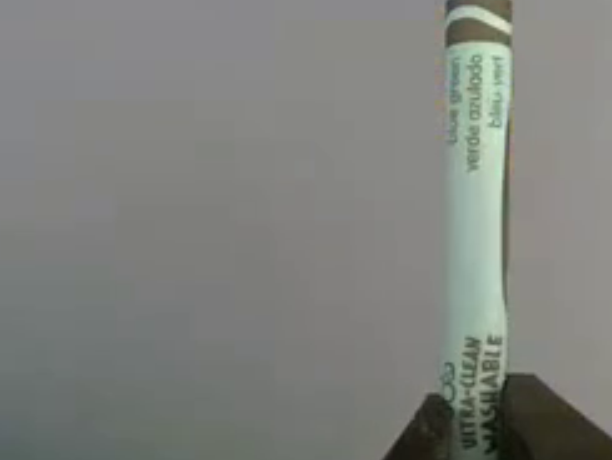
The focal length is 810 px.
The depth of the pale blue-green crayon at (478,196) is 96 millimetres.
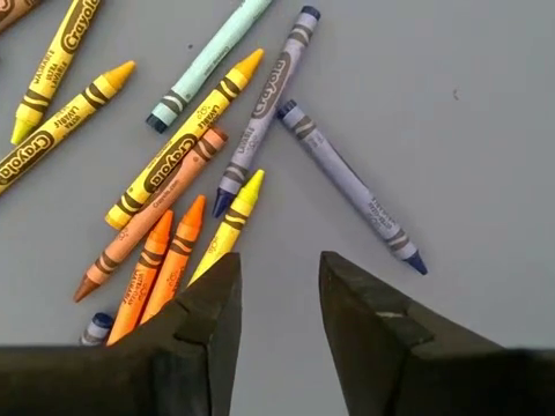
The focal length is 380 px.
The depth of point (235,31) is 147 millimetres.
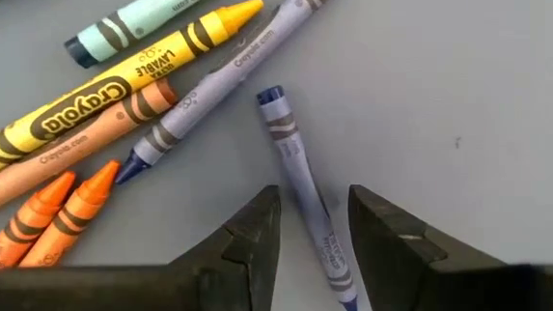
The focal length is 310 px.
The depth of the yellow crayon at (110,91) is 84 millimetres.
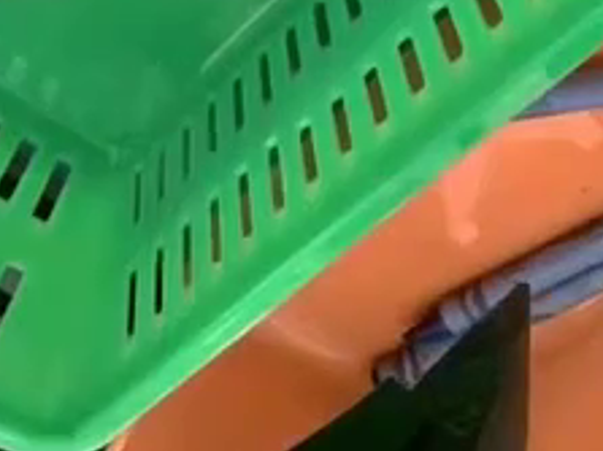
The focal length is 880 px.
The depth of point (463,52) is 111 millimetres.
